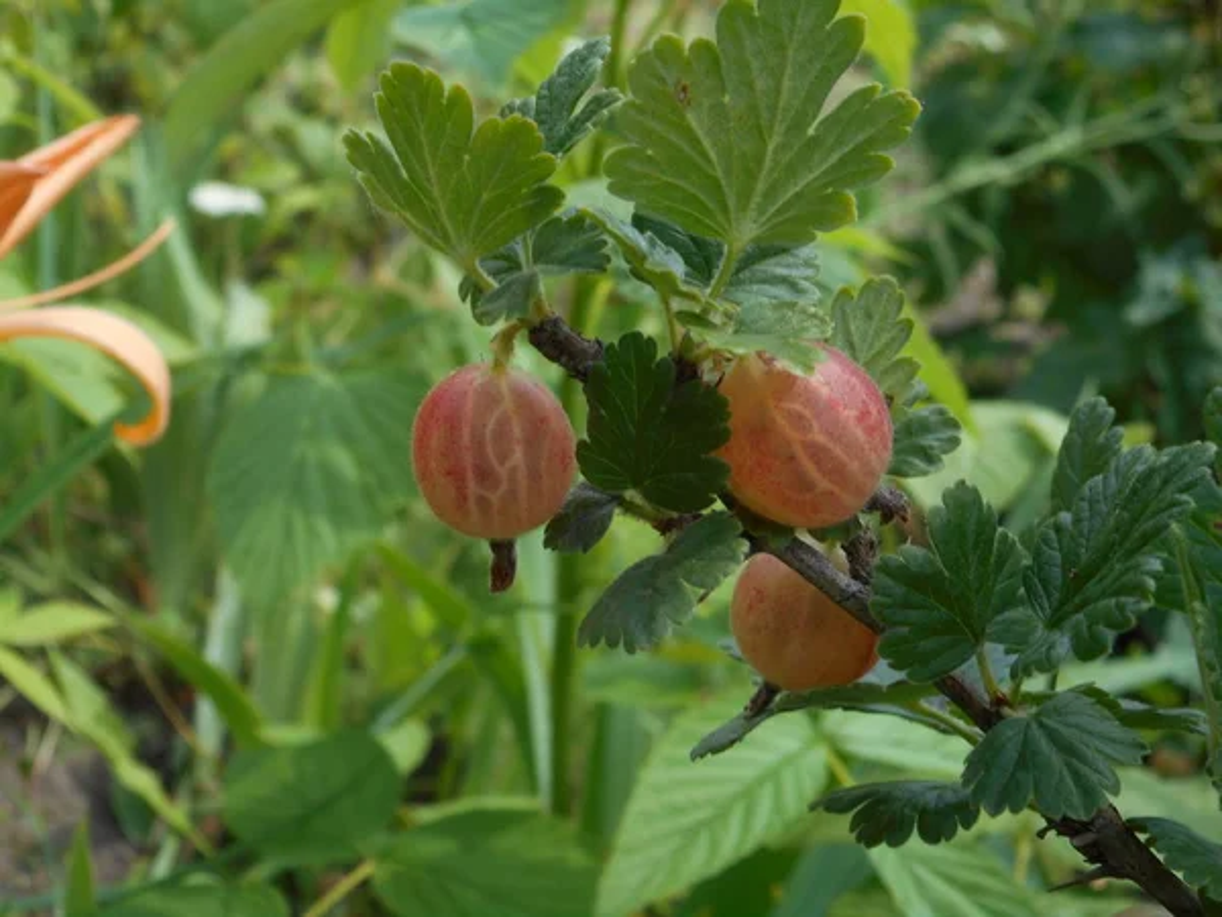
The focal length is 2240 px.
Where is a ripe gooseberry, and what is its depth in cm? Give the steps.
Location: (493, 455)
Edges: (477, 365), (512, 579)
Size in pixels = √((512 - 477)² + (579 - 365)²) = 217 px
True size ≈ 2.2 cm
Depth = focal length × true size / size in pixels = 2240 × 2.2 / 217 = 22.7 cm
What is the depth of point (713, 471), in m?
0.23
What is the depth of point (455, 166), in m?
0.22
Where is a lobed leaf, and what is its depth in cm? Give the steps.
Location: (1100, 557)
Edges: (1015, 675), (1192, 445)
Size in pixels = √((1192 - 1015)² + (675 - 445)²) = 290 px
True size ≈ 3.1 cm
Depth = focal length × true size / size in pixels = 2240 × 3.1 / 290 = 23.9 cm
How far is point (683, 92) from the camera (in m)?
0.22
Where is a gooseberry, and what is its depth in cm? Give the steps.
Location: (805, 439)
Edges: (750, 355), (856, 512)
Size in pixels = √((856 - 750)² + (512 - 355)²) = 189 px
True size ≈ 1.9 cm
Depth = focal length × true size / size in pixels = 2240 × 1.9 / 189 = 22.5 cm
